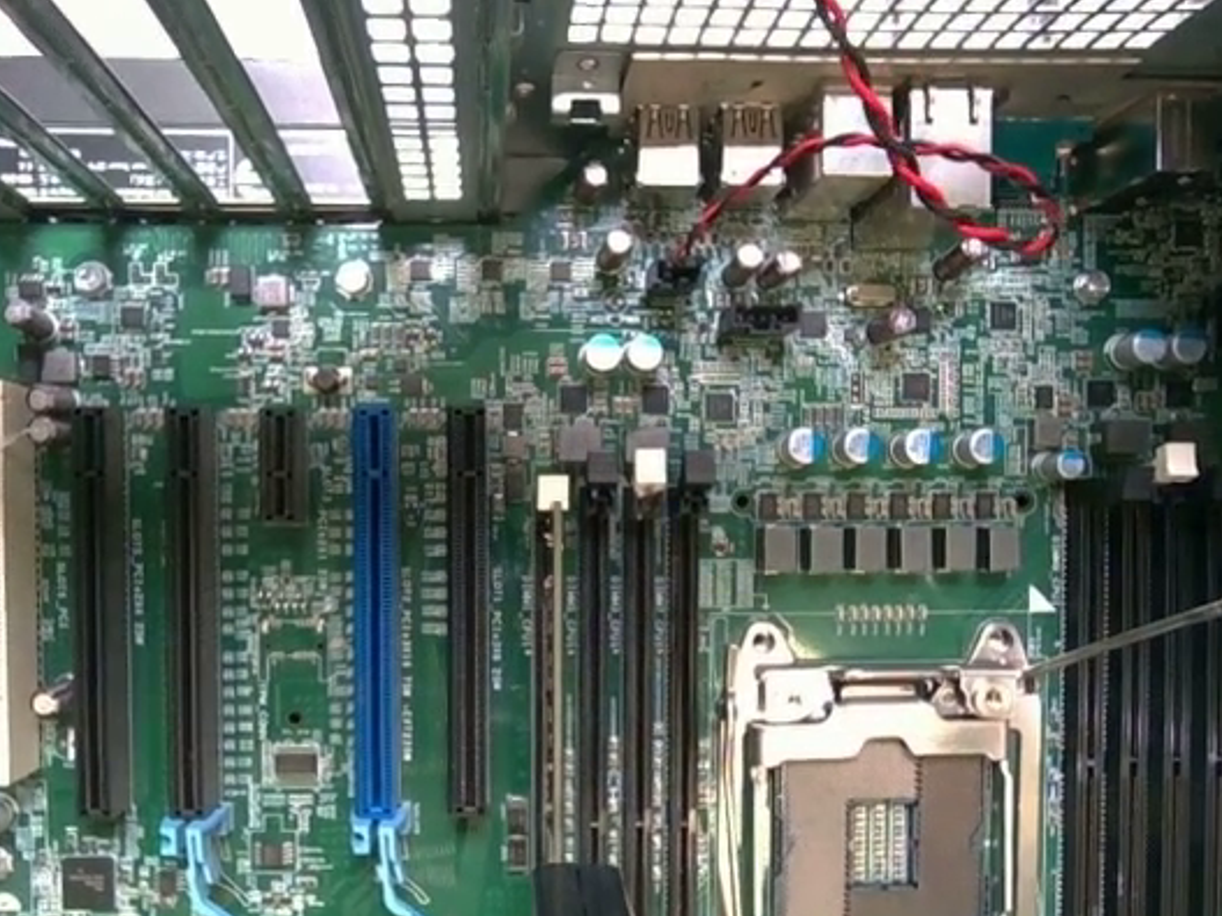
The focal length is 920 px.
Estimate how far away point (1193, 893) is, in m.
0.213
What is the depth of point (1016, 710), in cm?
21.2
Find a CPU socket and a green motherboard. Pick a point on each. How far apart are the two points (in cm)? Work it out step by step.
CPU socket: pixel (884, 782), depth: about 21.0 cm
Green motherboard: pixel (467, 583), depth: about 20.3 cm
Difference across the image: about 10.7 cm
Depth difference = 21.0 - 20.3 = 0.7 cm
Total distance = sqrt(difference across the image^2 + depth difference^2) = sqrt(10.7^2 + 0.7^2) = 10.7 cm
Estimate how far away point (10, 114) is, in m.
0.156
